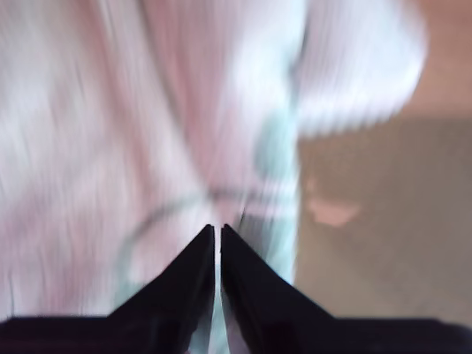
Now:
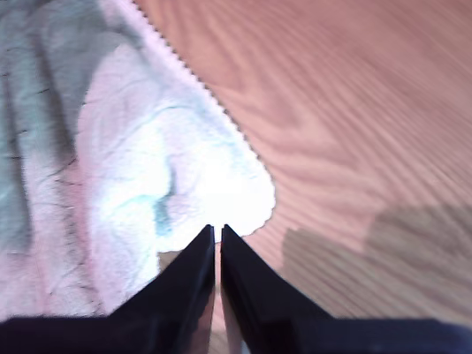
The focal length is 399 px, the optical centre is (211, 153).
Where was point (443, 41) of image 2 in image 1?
out of view
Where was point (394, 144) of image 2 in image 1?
out of view
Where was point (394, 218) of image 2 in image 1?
out of view
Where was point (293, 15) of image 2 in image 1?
out of view
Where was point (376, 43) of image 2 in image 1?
out of view
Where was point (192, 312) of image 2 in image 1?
on the gripper
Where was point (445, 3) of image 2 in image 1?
out of view
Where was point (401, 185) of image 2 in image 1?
out of view
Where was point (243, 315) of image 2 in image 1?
on the gripper
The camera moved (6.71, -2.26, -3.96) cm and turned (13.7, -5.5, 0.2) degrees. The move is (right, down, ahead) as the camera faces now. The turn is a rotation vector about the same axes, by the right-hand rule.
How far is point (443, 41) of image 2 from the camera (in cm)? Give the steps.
Same point in image 1: out of view, so can't triangulate
Estimated depth: about 20.3 cm
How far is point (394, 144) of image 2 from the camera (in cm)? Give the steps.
Same point in image 1: out of view, so can't triangulate
Estimated depth: about 19.4 cm
